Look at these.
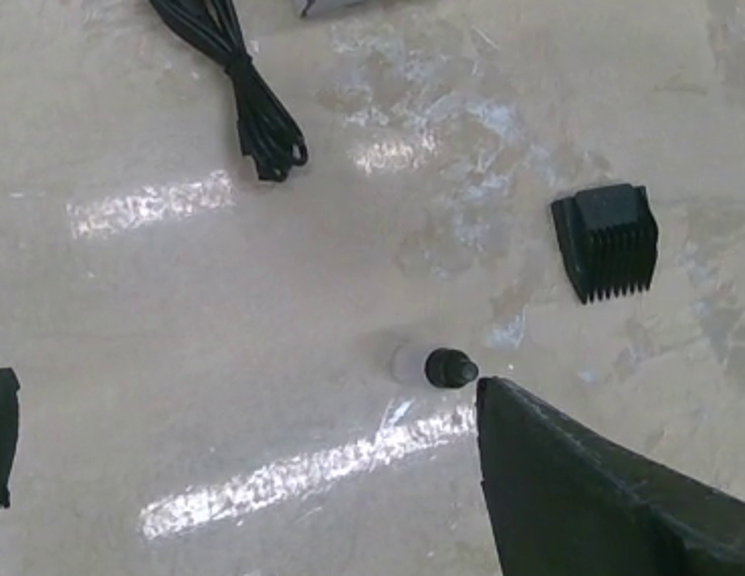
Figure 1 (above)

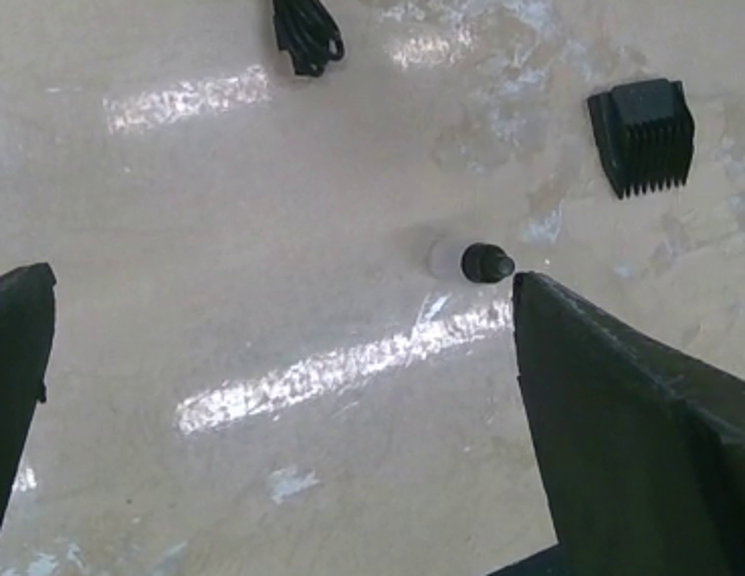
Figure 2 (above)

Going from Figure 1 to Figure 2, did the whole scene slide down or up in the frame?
up
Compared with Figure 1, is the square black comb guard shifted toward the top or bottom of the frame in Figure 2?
top
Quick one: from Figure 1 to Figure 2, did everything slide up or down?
up
